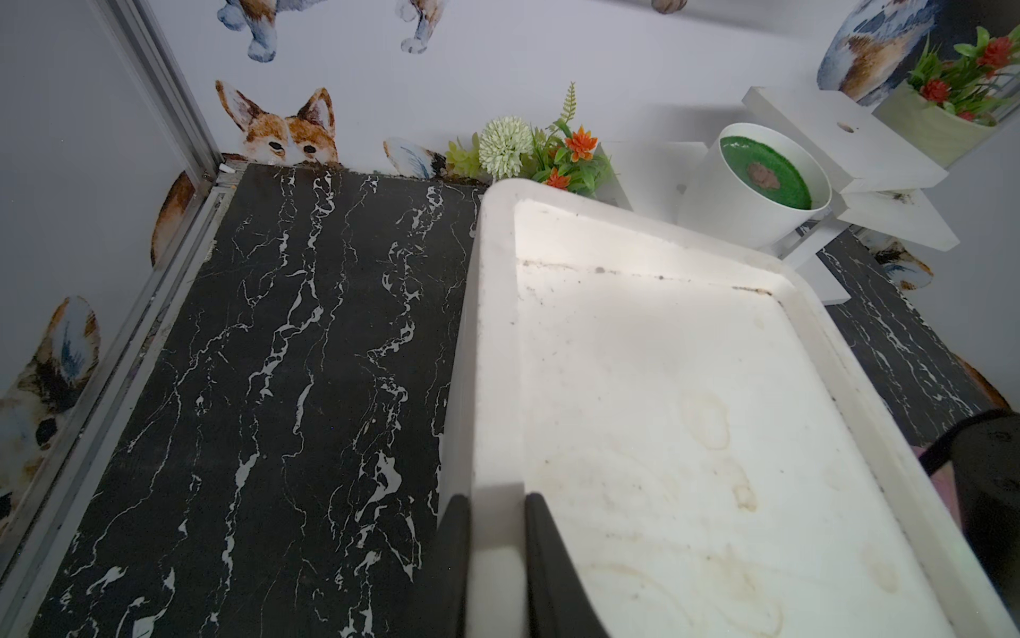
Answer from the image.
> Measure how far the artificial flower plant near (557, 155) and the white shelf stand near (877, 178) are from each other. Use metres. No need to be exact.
0.32 m
